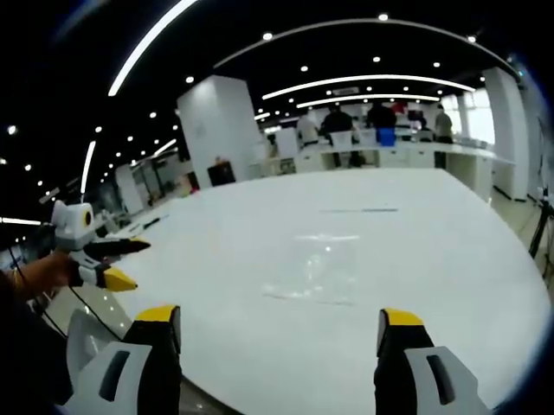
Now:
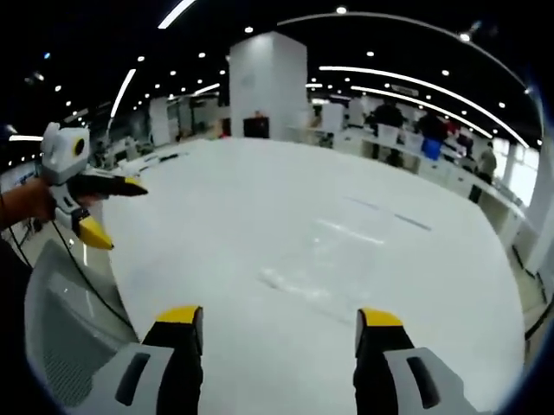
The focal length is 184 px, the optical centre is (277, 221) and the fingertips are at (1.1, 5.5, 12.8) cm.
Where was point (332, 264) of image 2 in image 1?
[321, 267]
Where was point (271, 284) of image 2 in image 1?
[273, 296]
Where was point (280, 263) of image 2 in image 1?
[277, 279]
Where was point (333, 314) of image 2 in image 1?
[334, 303]
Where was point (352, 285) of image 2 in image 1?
[342, 277]
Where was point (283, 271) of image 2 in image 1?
[280, 283]
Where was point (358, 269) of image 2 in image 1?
[344, 263]
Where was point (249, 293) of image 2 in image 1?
[259, 308]
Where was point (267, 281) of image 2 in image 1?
[270, 294]
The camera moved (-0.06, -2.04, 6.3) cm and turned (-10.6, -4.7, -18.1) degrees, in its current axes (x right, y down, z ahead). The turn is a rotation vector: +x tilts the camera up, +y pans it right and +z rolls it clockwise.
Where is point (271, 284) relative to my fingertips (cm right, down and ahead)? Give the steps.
Match in image 1: (273, 296)
Lens distortion: too large to triangulate
Depth by eye ≈ 26.8 cm
Right of the camera ≈ -1.0 cm
Down from the camera ≈ 9.5 cm
Offset = (right, down, depth) − fingertips = (-1.0, 9.5, 26.8) − (1.1, 5.5, 12.8) = (-2.1, 4.0, 14.0) cm
Is that point where the fingertips would close? no
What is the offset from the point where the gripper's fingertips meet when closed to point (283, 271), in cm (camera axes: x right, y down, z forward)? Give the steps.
Match in image 1: (280, 283)
Lens distortion: too large to triangulate
Depth by eye ≈ 29.0 cm
Right of the camera = (x − centre x) × depth / focal length = (283 − 277) × 29.0 / 184 = 0.9 cm
Down from the camera = (y − centre y) × depth / focal length = (271 − 221) × 29.0 / 184 = 7.9 cm
Offset = (right, down, depth) − fingertips = (0.9, 7.9, 29.0) − (1.1, 5.5, 12.8) = (-0.2, 2.4, 16.2) cm
Is that point where the fingertips would close? no
